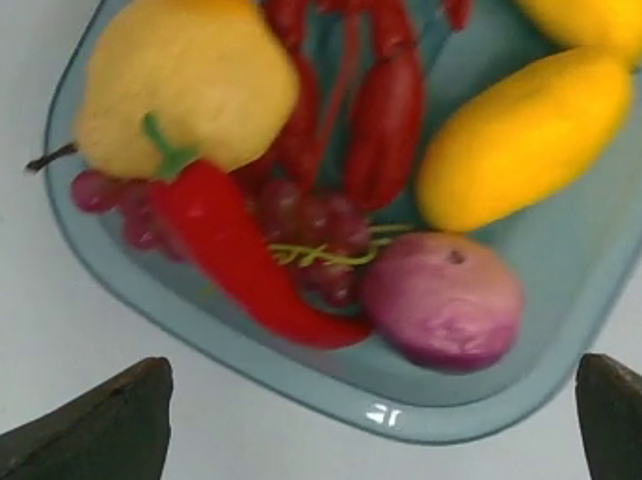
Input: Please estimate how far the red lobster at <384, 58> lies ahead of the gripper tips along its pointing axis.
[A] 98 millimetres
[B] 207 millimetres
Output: B
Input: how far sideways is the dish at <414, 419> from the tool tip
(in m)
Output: right 0.016 metres
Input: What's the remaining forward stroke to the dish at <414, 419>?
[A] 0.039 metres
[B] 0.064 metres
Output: B
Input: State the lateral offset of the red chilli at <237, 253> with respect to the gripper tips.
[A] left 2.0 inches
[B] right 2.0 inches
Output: A
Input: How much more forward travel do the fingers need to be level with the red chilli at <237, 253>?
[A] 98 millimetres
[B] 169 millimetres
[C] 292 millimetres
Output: A
